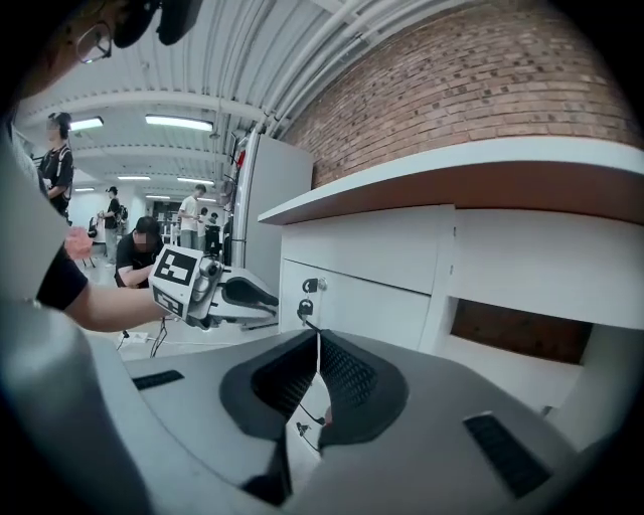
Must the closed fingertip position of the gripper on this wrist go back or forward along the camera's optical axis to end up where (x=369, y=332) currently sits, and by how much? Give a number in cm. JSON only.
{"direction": "forward", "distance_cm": 5.3}

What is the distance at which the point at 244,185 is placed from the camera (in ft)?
3.163

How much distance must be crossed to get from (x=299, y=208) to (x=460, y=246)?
6.82 inches

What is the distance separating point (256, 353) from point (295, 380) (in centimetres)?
3.4

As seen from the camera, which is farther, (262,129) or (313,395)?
(262,129)

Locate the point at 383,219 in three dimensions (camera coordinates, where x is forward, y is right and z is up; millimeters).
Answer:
(154, 69, 38)

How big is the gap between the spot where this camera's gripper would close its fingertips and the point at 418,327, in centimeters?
10.0

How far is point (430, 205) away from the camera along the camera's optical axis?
0.377 ft

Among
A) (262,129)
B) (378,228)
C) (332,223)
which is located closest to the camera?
(378,228)

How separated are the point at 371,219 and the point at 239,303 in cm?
22.1

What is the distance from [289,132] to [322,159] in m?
1.413

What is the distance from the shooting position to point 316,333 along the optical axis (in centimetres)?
10.2

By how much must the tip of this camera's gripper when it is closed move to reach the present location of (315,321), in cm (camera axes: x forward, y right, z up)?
(13.4, -0.1, -5.7)

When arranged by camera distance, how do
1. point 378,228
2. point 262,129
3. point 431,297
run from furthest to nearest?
point 262,129
point 378,228
point 431,297

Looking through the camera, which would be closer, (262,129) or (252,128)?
(262,129)

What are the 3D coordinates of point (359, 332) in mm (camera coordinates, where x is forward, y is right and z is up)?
(171, 48, -94)

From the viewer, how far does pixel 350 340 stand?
0.088m

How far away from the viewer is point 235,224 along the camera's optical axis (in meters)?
1.108

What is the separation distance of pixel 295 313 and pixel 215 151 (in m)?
4.781

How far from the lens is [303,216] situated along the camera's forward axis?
0.238 meters

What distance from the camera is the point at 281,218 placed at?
267mm

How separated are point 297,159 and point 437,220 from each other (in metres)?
1.341

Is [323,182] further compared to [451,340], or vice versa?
[323,182]

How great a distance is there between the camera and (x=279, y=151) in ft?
3.467

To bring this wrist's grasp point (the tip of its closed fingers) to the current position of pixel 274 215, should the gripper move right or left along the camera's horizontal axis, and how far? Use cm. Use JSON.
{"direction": "left", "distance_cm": 7.0}

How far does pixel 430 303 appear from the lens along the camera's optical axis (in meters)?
0.114

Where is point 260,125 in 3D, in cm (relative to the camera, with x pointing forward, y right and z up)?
(190.1, -95.9, 208.4)
